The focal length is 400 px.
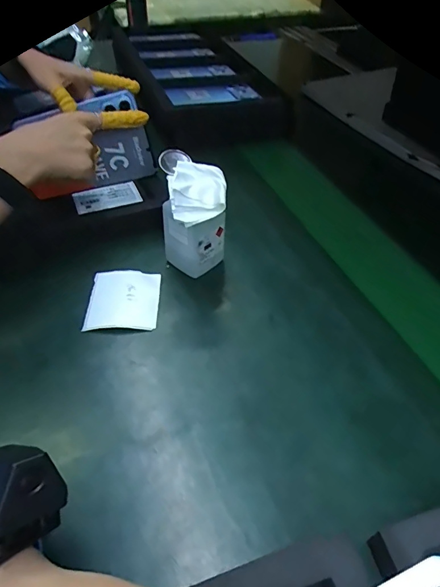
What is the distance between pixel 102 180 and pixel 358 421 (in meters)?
0.403

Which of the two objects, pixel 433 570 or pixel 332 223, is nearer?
pixel 433 570

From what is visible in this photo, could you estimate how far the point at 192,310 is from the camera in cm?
41.8

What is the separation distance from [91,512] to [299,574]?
0.492 ft

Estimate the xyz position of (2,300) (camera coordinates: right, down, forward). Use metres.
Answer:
(-0.246, 0.008, 0.449)

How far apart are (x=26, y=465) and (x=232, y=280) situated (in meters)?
0.304

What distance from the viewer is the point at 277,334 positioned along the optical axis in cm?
40.0

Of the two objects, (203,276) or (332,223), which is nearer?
(203,276)

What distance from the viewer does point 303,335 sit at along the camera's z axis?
0.401 m

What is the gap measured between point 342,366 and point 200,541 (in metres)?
0.191

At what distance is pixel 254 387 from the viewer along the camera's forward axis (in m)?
0.358

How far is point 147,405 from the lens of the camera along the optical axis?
339mm

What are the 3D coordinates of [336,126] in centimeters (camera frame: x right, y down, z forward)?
(21.4, -30.8, 73.3)

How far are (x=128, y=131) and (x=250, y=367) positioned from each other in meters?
0.301

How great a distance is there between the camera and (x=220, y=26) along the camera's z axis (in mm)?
987

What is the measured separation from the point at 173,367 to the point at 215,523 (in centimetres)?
13.3

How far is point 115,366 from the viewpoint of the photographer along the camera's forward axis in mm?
359

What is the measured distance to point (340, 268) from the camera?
0.478 m

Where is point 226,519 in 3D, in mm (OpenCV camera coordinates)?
(5, 162, 285)

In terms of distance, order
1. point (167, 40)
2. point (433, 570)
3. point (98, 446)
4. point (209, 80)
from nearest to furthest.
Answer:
1. point (433, 570)
2. point (98, 446)
3. point (209, 80)
4. point (167, 40)

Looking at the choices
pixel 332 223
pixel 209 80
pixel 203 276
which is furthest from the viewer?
pixel 209 80

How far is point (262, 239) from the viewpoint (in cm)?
50.8

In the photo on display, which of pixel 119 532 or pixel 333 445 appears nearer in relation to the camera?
pixel 119 532
